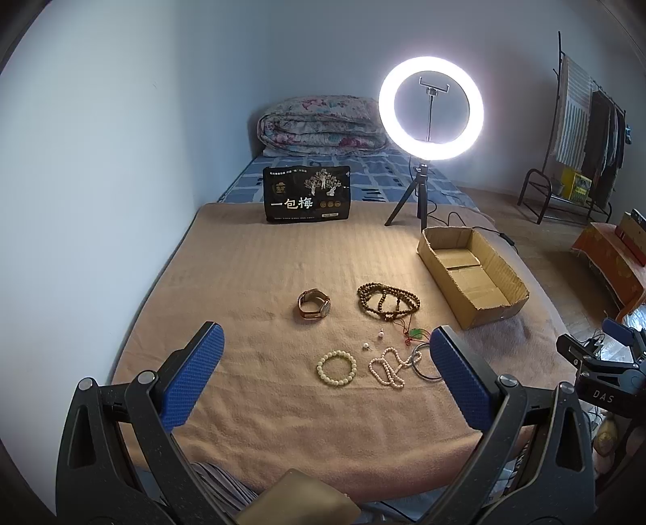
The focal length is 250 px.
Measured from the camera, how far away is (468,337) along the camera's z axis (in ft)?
1.282

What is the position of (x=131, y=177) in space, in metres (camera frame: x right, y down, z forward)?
(-0.408, -0.165, 0.390)

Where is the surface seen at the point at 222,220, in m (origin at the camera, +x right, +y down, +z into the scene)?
(-0.304, -0.103, 0.693)

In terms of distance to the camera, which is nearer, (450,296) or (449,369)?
(449,369)

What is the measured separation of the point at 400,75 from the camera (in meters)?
0.430

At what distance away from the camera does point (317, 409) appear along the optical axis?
306 mm

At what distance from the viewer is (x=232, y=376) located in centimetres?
33.8

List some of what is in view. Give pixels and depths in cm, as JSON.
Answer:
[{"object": "blue patterned sheet", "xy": [376, 178], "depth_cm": 103.6}]

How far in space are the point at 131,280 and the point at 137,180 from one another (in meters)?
0.215

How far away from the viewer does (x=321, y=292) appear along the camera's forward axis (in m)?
0.464

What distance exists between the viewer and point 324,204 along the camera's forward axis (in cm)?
67.5

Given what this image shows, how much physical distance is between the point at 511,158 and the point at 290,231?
218.2cm

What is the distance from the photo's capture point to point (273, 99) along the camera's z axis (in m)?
1.436

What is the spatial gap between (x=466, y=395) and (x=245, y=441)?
0.320 meters

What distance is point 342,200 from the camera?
680mm

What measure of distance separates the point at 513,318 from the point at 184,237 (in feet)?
2.827

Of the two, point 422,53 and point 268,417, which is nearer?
point 268,417

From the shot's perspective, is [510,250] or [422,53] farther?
[422,53]
